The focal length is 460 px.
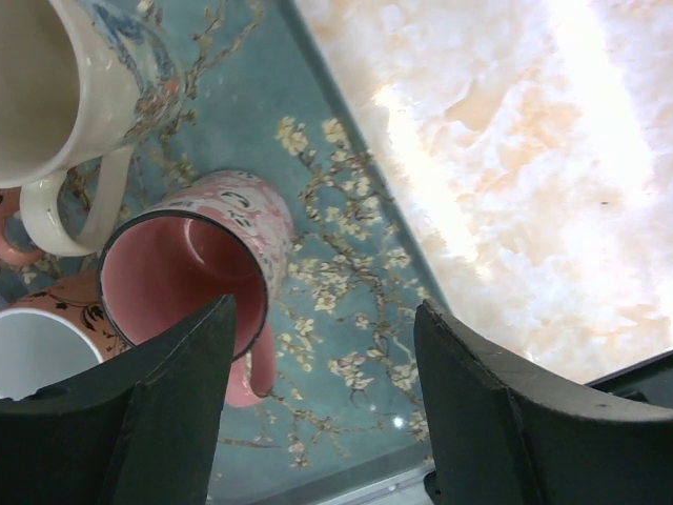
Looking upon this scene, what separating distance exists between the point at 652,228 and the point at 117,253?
0.350 meters

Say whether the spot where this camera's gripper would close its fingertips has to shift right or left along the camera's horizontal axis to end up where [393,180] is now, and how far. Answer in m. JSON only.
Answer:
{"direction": "right", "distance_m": 0.045}

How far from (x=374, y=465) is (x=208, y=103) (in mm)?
331

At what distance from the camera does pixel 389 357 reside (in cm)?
36.5

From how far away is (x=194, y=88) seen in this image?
11.79 inches

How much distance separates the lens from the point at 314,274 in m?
0.342

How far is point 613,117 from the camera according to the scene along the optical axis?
0.303 meters

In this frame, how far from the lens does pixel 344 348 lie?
0.364 metres

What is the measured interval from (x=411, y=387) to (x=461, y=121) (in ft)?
0.693

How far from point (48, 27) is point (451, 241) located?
0.287 meters

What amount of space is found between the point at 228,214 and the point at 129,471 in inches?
6.50

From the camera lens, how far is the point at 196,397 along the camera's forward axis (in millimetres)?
103

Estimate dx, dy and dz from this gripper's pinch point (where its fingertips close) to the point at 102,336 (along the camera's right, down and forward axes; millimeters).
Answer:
(-129, 29, 107)

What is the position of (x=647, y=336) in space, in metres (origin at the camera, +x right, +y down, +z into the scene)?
(0.241, 0.065, 0.358)

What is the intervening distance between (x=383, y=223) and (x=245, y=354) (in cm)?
14.5

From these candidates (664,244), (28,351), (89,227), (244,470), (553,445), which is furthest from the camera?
(244,470)

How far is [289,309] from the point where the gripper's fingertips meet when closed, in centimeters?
20.7

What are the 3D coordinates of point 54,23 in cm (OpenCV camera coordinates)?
(-15.8, -12.8, 24.6)

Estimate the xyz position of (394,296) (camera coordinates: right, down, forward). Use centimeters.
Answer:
(4.4, 3.3, 34.7)

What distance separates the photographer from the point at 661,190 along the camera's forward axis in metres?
0.319

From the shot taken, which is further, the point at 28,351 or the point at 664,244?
the point at 664,244

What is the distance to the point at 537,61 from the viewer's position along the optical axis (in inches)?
11.54

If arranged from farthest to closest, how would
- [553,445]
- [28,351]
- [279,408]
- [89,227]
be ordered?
[279,408]
[28,351]
[89,227]
[553,445]

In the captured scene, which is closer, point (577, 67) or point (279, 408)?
point (577, 67)

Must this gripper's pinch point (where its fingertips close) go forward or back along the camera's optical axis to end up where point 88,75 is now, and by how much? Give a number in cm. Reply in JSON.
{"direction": "forward", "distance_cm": 2.1}

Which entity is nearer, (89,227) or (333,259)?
(89,227)

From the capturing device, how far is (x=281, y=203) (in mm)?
303
